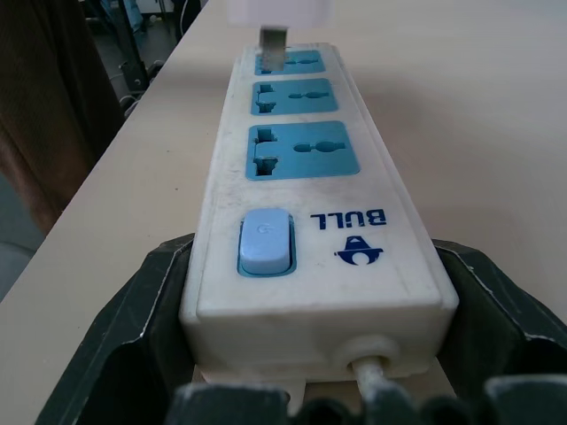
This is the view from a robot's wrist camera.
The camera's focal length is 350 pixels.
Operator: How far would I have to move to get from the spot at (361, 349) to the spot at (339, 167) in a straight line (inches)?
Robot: 1.9 inches.
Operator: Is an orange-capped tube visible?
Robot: No.
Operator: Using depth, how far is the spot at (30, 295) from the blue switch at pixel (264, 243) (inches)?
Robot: 4.0 inches.
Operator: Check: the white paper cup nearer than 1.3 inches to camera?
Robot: No white paper cup in this image.
